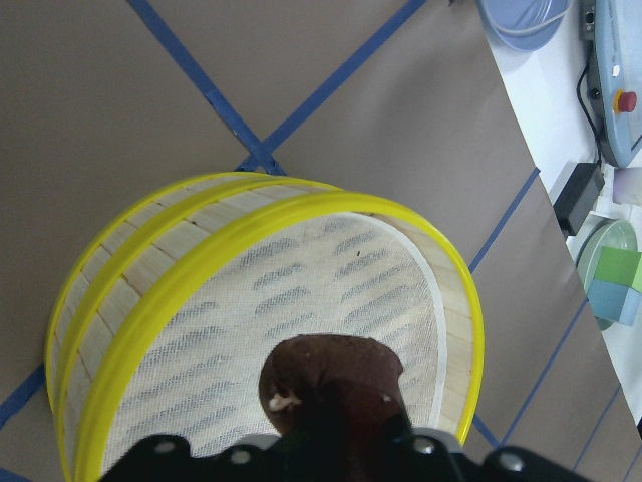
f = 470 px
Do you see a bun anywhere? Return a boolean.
True

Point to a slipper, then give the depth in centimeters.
No slipper in view

